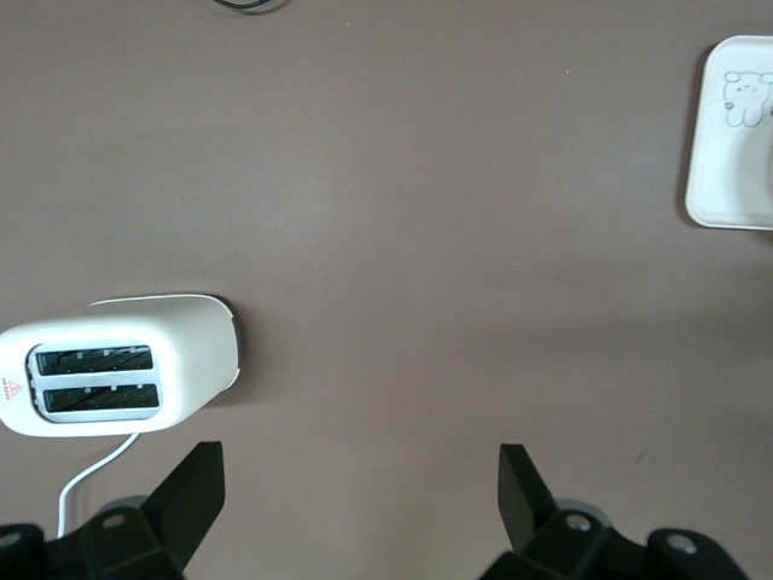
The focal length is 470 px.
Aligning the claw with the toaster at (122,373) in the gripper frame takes 27.9 cm to the left and 5.2 cm down.
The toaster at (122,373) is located 43.8 cm from the end effector's fingertips.
